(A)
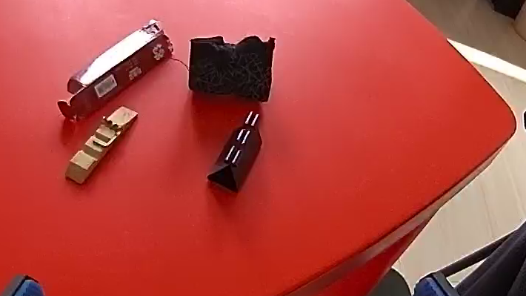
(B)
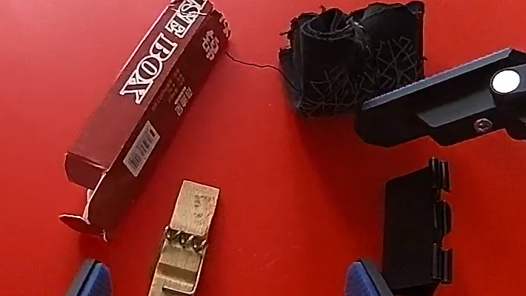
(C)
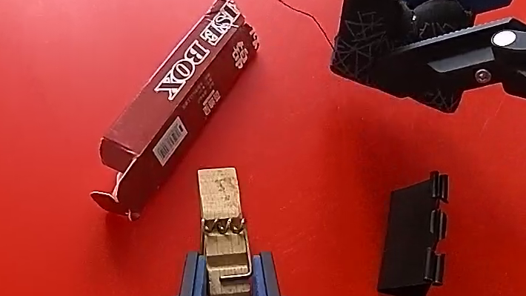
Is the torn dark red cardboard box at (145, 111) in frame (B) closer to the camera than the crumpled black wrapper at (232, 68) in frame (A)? Yes
